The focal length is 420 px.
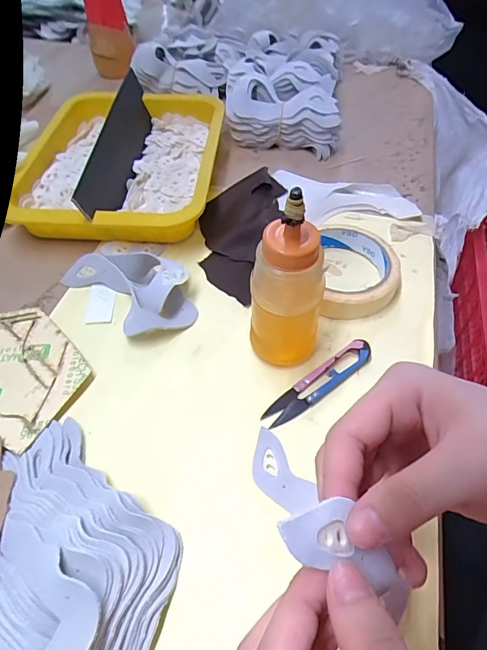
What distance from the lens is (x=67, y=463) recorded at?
10.76 inches

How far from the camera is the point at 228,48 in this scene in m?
0.61

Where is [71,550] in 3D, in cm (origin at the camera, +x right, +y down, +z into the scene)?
(-9.1, 11.8, 22.3)

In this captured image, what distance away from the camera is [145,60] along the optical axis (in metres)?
0.55

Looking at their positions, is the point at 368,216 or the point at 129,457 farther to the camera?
the point at 368,216

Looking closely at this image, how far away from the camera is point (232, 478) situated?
0.920ft

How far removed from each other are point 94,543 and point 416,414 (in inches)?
7.08

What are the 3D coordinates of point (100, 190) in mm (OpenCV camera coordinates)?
(-133, -126, 397)

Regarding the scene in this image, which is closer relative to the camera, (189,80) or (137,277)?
(137,277)

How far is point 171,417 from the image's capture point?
0.31m

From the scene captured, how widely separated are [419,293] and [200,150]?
28.7 cm

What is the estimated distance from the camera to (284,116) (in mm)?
498

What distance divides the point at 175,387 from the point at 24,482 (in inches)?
4.50

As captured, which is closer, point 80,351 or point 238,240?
point 80,351

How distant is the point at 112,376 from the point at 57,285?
0.12 metres

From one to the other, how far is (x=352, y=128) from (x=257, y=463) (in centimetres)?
44.1

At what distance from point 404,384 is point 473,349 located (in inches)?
23.37

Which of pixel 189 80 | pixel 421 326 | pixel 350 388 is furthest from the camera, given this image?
pixel 189 80

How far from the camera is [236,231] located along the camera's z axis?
40.9 cm

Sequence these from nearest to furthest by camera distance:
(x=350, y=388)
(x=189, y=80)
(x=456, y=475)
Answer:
(x=456, y=475) < (x=350, y=388) < (x=189, y=80)

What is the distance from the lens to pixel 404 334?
356 millimetres

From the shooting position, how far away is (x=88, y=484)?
264mm

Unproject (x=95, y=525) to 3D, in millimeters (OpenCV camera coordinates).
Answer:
(-83, 113, 239)
